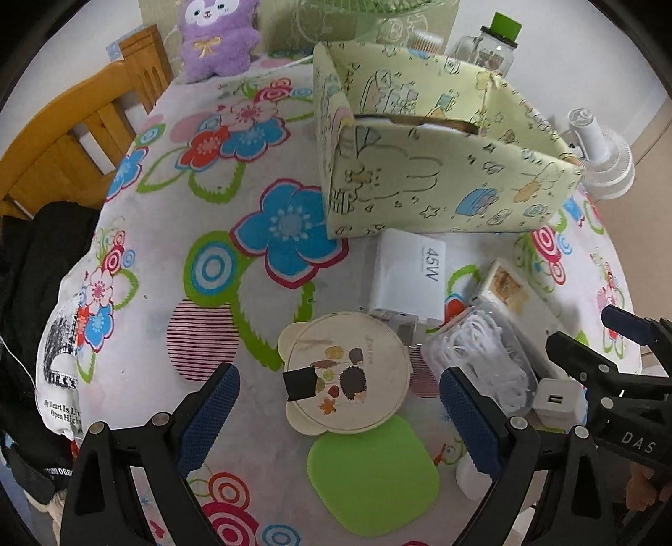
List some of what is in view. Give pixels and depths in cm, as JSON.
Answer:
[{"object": "flowered bench", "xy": [168, 235], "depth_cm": 17.5}, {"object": "round cream coaster", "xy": [347, 374], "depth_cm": 14.2}, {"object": "green square mat", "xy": [374, 475], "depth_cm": 12.8}]

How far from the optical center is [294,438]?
0.139 metres

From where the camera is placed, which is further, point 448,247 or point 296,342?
point 448,247

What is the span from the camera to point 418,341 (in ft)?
0.532

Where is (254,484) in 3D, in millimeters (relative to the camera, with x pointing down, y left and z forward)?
(122, 54, 125)

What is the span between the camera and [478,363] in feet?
0.472

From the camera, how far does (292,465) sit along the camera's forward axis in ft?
0.434

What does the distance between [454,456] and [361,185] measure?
0.597 feet

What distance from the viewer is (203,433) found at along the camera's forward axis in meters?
0.072

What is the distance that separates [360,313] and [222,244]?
0.368 feet

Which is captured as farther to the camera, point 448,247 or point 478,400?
point 448,247

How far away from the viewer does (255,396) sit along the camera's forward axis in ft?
0.477

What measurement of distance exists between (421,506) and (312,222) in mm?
218

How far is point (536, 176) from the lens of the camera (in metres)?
0.117

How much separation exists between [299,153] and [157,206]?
14.1 cm

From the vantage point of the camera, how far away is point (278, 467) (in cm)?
13.1

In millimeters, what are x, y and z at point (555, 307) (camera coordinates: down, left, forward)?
(14, -206, 180)
